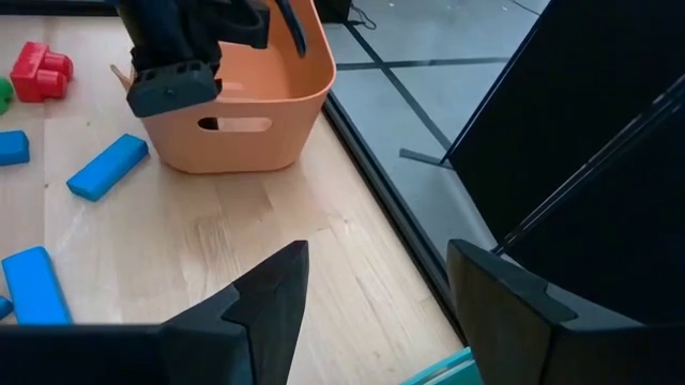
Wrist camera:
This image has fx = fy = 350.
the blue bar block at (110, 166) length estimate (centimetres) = 7.5
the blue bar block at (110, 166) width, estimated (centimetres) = 3.1
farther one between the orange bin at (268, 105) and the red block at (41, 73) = red block
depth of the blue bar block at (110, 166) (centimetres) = 32.2
